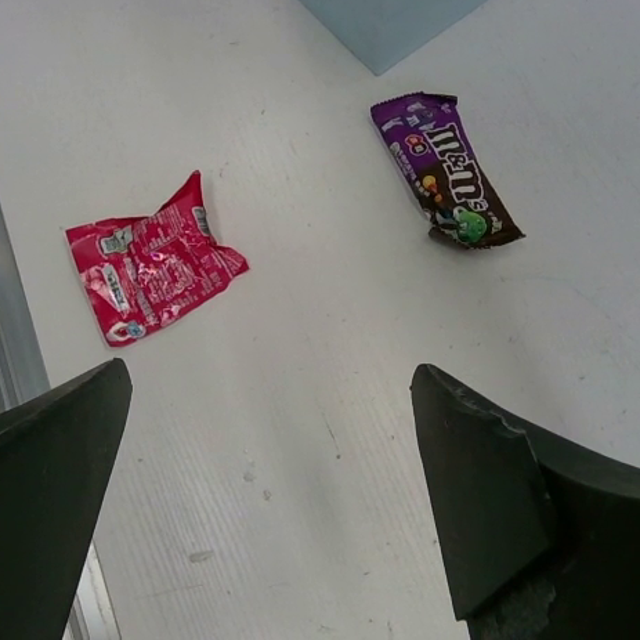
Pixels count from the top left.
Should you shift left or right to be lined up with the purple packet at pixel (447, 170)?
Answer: Right.
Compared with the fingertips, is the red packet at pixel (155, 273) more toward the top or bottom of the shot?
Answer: Top.
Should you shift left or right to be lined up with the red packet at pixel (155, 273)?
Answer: Left.
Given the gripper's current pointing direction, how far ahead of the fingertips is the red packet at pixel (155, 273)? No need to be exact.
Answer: Roughly 16 centimeters.
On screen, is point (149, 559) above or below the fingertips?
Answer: Below.
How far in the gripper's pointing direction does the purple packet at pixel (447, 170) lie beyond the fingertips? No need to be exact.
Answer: Roughly 21 centimeters.
